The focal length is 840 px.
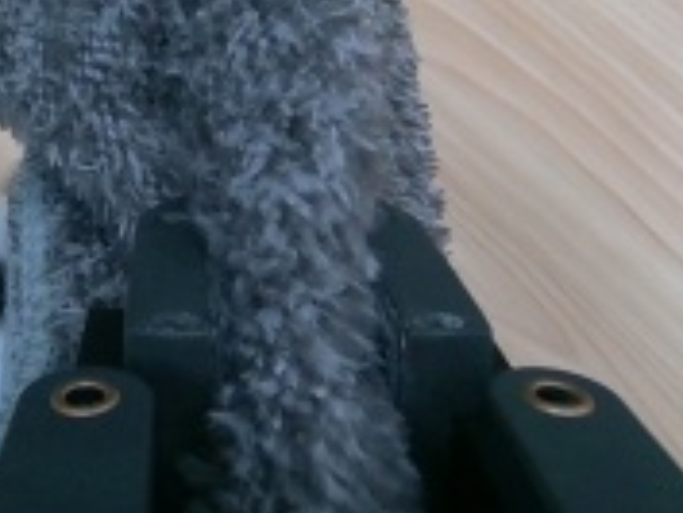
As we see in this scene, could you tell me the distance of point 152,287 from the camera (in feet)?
0.269

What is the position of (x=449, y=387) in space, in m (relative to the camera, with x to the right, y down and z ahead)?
(0.009, 0.012, 0.081)

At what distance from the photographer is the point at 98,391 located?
7.2cm

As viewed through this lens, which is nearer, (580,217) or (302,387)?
(302,387)

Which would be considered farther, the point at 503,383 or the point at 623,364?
the point at 623,364

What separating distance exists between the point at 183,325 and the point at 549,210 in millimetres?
222

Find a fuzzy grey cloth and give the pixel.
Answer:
[237, 117]

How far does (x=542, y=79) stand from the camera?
30.3 cm

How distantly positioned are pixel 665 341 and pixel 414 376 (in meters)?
0.208

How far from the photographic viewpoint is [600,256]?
0.911ft

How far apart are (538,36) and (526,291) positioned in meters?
0.099

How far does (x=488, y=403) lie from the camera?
0.253 ft

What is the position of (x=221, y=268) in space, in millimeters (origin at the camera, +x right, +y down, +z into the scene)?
(-12, 1, 86)

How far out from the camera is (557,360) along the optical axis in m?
0.262

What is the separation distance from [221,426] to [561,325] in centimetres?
20.4

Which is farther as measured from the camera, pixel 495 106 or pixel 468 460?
pixel 495 106

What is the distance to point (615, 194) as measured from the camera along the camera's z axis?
287mm

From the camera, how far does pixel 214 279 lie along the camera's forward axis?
8.6 centimetres
